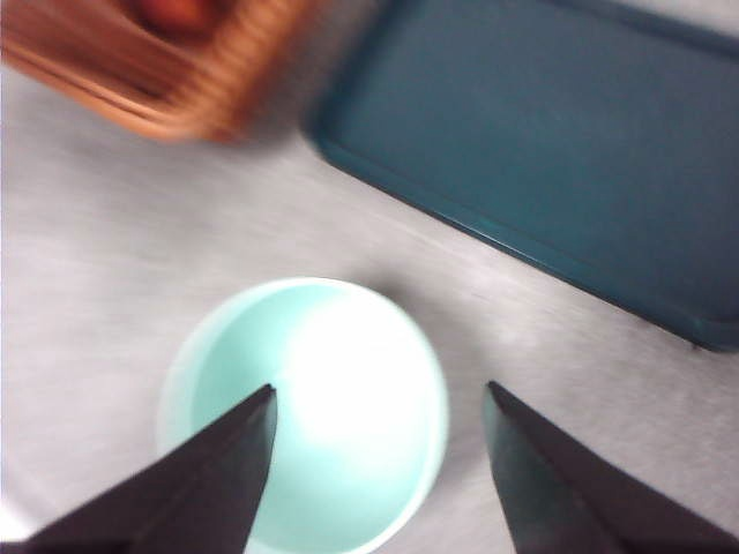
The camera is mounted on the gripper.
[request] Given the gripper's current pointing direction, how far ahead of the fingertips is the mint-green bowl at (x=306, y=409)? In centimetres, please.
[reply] ~12.8 centimetres
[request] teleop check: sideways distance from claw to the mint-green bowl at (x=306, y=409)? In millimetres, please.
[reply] left: 39 millimetres
